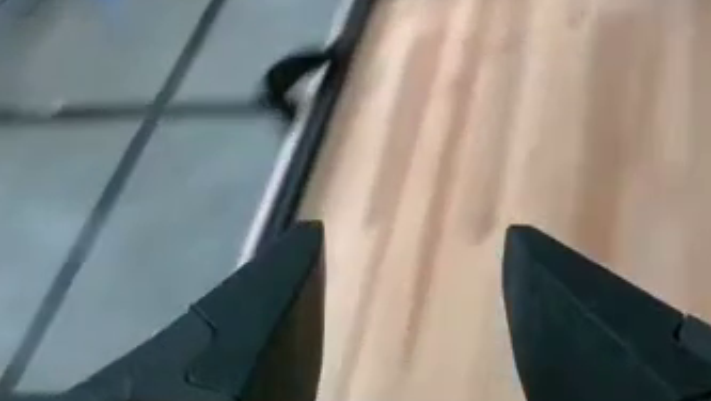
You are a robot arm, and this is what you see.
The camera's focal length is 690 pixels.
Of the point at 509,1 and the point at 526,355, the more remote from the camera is the point at 509,1.
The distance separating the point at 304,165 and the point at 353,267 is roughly 125 mm.
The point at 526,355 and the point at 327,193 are 542 mm apart.
